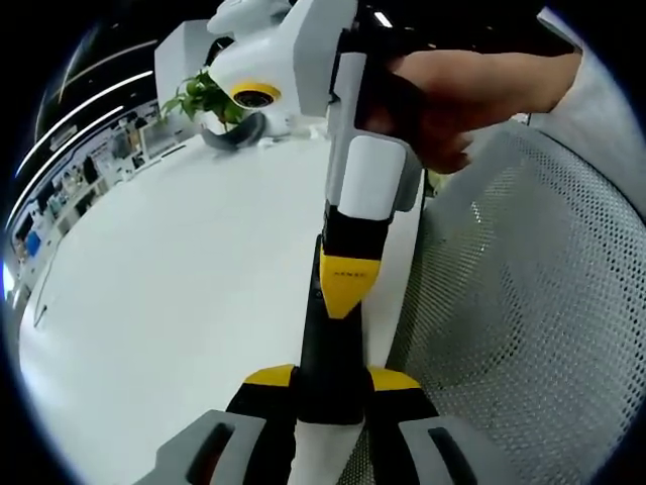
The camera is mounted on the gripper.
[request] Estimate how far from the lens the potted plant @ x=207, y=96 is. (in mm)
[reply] 364 mm
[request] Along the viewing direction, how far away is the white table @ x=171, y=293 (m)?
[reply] 0.159 m
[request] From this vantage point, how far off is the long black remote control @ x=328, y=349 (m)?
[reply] 0.121 m
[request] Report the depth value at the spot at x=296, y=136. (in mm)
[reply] 482 mm
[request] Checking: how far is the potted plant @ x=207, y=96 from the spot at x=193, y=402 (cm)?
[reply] 64.1 cm
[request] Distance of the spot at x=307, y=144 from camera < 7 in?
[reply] nope
